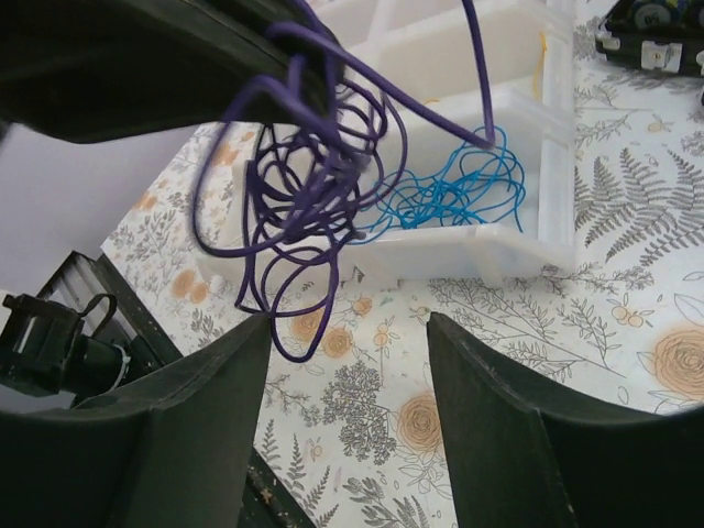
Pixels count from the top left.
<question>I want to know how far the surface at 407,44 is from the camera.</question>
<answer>16.6 inches.</answer>
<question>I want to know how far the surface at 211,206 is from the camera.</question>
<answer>23.2 inches.</answer>
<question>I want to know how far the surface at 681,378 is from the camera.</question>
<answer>9.9 inches.</answer>
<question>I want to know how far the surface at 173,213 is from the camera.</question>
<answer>24.9 inches.</answer>
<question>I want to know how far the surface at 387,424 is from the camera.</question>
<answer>12.8 inches.</answer>
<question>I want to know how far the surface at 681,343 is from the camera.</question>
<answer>10.2 inches.</answer>
